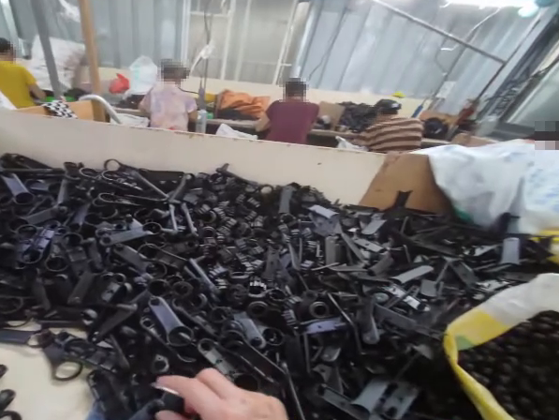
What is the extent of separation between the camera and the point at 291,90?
7.867 feet

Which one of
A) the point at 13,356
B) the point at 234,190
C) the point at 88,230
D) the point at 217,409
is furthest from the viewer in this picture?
the point at 234,190

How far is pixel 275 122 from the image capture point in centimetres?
239.1

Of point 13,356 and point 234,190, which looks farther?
point 234,190

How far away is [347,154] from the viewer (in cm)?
59.6

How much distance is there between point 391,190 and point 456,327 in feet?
1.171

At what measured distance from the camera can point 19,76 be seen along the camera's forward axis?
196.6cm

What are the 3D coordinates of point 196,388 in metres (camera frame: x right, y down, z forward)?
(-0.068, 0.201, 0.216)

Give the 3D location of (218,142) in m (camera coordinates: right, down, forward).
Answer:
(-0.113, -0.156, 0.542)

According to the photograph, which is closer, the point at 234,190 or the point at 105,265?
the point at 105,265

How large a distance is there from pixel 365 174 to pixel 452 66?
306.3cm

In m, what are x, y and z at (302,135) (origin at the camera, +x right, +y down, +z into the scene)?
(0.127, -0.694, 2.375)

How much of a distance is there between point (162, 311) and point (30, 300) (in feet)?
0.667

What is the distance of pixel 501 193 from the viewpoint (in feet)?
2.014

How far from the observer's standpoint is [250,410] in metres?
0.214

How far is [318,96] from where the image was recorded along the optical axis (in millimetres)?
3254

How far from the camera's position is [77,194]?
453 millimetres

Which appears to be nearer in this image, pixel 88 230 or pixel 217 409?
pixel 217 409

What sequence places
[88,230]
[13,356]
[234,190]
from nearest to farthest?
[13,356] → [88,230] → [234,190]

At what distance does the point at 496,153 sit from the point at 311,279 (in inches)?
17.75

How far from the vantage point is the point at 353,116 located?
3196 mm

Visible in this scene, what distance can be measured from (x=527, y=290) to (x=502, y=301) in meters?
0.027

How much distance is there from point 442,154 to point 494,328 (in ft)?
1.301
